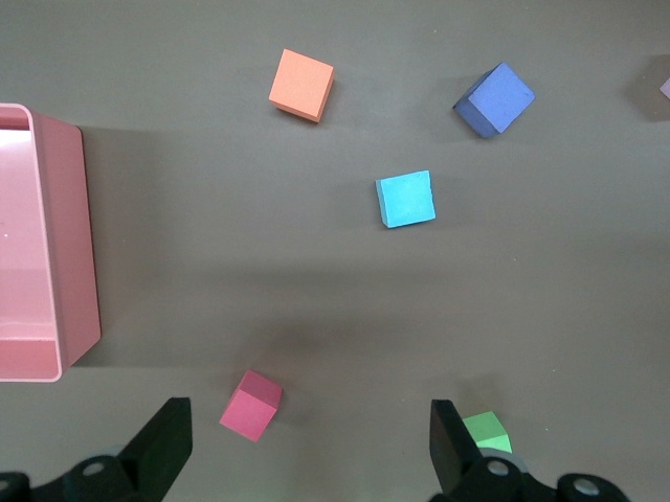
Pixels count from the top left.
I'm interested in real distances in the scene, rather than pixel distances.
The segment joining the point at <493, 38> and the point at <592, 163> has a length of 21 centimeters.
The estimated depth of the point at <512, 94> from the camera is 47 centimeters.
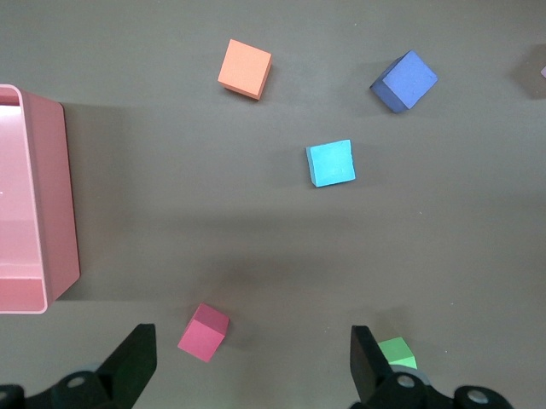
The segment joining the point at <191, 382> and the point at <361, 337> has a length of 59 centimeters.
The estimated depth of the point at <203, 269> from the camera is 58 centimeters.
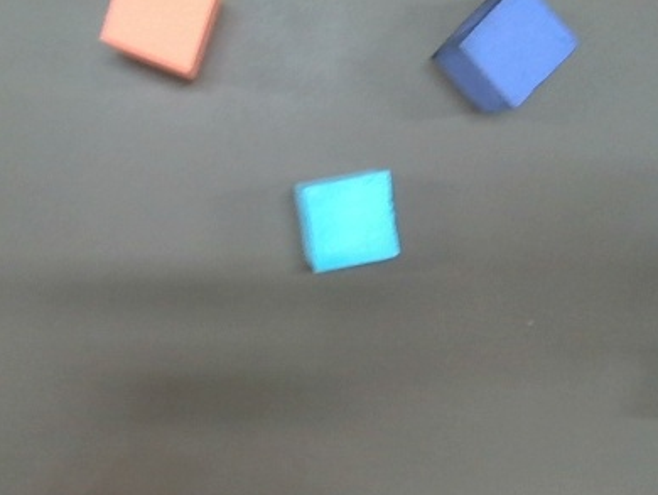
The segment joining the point at <375, 135> and the point at <208, 330> has a length of 20 centimeters.
The estimated depth of the point at <208, 330> from the camera is 51 centimeters.
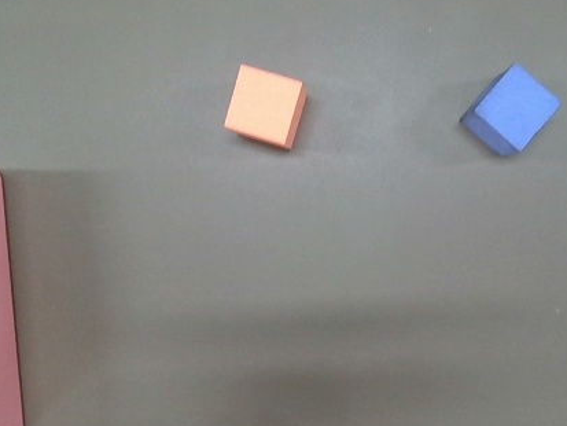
The segment joining the point at <294, 353> and the point at <368, 41> has a length of 34 centimeters.
The estimated depth of the point at <368, 41> from the camera is 55 centimeters.
